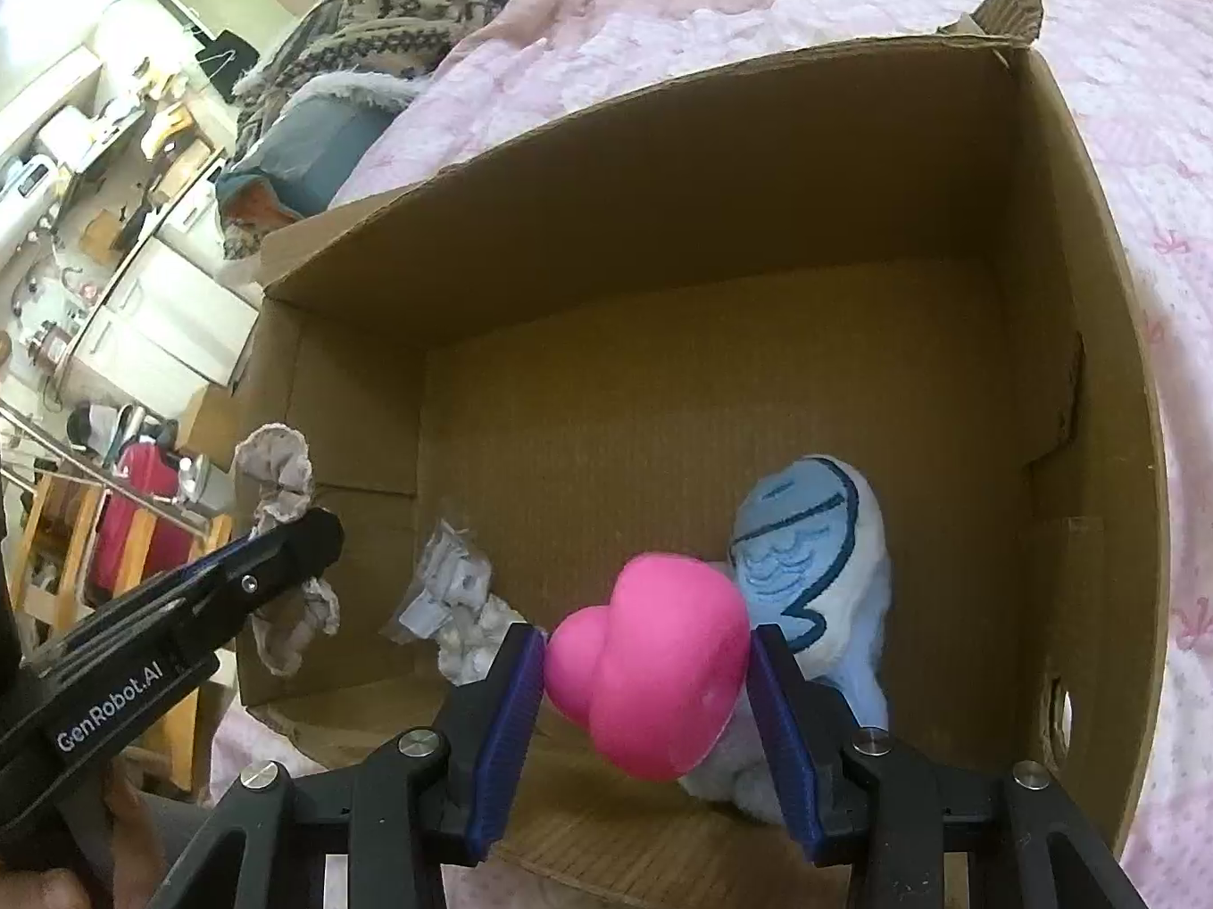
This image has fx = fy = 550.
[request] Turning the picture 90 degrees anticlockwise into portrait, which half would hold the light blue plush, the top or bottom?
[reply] top
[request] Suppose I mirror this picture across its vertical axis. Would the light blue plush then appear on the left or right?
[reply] left
